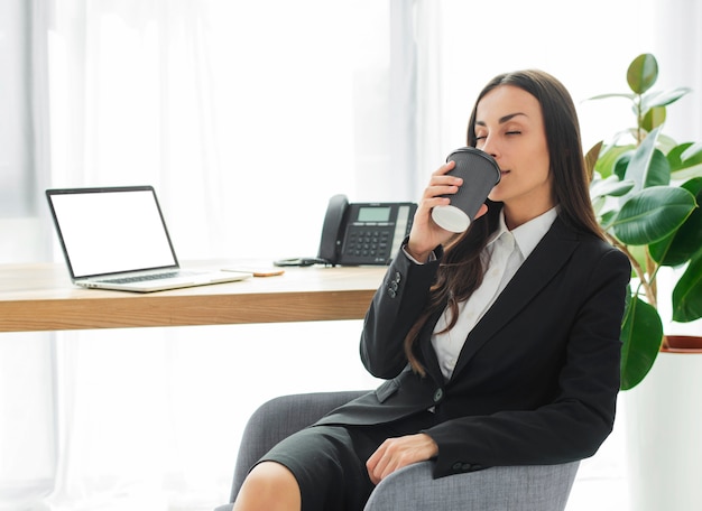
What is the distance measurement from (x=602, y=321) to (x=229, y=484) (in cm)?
199

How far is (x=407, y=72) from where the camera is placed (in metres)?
2.91

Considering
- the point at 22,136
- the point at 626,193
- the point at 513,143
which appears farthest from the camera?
the point at 22,136

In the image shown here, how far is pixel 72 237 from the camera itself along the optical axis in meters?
1.85

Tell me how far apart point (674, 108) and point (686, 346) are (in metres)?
1.17

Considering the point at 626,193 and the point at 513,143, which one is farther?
the point at 626,193

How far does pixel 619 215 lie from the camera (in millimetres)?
1881

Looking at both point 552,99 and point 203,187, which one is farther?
point 203,187

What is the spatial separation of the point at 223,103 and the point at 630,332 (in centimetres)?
161

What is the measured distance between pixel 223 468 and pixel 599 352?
77.6 inches

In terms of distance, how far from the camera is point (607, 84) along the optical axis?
304 centimetres

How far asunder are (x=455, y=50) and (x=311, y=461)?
1960mm

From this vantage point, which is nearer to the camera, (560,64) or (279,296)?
(279,296)

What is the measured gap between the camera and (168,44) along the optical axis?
110 inches

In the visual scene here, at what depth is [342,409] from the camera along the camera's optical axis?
1564mm

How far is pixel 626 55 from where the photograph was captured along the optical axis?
304cm

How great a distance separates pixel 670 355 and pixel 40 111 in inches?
83.1

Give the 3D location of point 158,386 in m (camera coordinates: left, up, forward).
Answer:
(0.68, -0.46, 2.88)

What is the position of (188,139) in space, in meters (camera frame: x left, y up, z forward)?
(0.57, 0.41, 2.84)

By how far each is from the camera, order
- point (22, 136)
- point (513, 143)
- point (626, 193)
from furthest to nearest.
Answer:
1. point (22, 136)
2. point (626, 193)
3. point (513, 143)

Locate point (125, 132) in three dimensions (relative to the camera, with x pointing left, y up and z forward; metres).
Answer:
(0.78, 0.42, 2.80)

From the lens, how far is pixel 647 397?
7.07 feet

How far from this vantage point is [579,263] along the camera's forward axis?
4.55 ft
